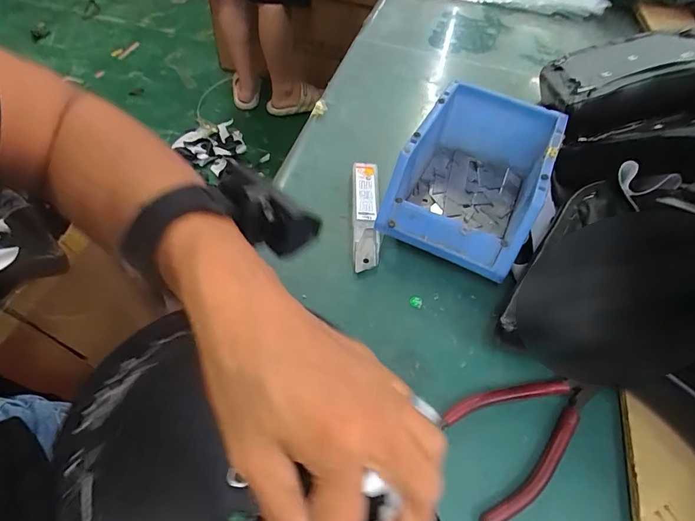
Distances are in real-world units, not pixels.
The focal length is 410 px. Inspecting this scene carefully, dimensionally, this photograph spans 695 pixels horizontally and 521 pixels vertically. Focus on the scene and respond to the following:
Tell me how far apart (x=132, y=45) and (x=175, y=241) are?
2054 mm

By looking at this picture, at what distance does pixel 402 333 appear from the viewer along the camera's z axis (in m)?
0.327

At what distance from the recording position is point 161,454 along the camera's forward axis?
0.418m

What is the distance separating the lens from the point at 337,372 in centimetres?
17.5

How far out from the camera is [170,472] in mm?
414

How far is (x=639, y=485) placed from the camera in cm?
26.1

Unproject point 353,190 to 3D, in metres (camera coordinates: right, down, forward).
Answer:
(0.006, -0.069, 0.403)

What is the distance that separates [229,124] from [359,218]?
1.344 m

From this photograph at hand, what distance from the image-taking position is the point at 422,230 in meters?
0.341

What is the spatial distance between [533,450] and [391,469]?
0.477 feet

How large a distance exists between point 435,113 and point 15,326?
58.7 centimetres

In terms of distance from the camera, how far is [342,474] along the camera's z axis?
0.525ft

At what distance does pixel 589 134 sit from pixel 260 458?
42.4 cm

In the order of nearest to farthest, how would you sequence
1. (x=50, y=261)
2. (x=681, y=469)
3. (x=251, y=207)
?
(x=251, y=207), (x=681, y=469), (x=50, y=261)

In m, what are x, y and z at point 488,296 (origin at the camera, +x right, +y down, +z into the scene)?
(0.120, 0.031, 0.348)

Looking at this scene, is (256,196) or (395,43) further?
(395,43)

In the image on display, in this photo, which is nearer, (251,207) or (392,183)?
(251,207)

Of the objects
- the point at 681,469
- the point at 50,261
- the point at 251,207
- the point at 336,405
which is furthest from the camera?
the point at 50,261

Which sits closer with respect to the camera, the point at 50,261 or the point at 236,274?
the point at 236,274

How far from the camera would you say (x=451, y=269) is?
355mm

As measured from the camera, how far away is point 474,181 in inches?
16.66

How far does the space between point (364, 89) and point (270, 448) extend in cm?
45.3

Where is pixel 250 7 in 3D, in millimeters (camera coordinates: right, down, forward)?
(-298, -779, 1263)
